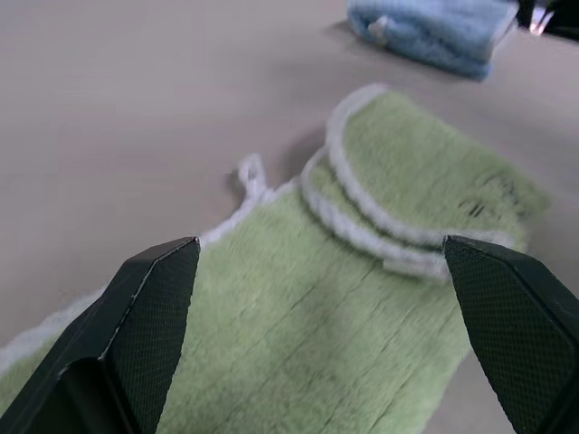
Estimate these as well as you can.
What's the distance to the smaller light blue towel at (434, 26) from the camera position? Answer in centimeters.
34.4 cm
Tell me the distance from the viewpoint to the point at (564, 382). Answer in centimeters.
5.9 cm
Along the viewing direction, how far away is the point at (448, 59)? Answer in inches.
13.8 in
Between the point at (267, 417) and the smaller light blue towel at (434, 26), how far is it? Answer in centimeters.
37.3 cm
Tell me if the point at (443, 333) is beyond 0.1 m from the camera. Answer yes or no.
Yes
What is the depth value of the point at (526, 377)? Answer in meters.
0.067 m
